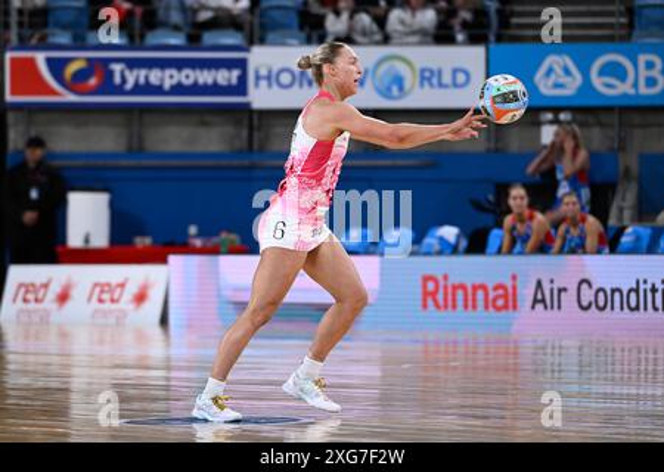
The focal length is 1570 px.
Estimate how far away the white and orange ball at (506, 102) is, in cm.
946.9
